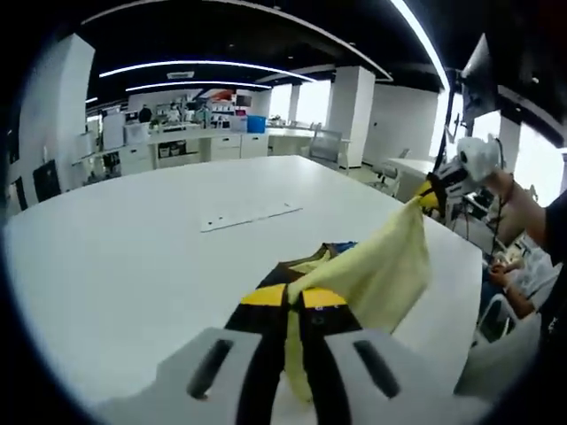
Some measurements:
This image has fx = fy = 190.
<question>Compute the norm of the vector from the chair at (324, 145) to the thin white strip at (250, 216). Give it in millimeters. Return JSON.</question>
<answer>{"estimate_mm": 2611}</answer>
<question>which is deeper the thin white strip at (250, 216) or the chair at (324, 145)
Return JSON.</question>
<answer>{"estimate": "chair"}</answer>
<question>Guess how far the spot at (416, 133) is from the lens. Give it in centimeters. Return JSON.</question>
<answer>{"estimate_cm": 346}</answer>
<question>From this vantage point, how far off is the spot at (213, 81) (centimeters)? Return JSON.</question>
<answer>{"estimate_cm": 471}</answer>
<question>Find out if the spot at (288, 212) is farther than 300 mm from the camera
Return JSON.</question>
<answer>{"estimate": true}</answer>
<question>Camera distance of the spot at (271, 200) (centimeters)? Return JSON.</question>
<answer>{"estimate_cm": 57}</answer>
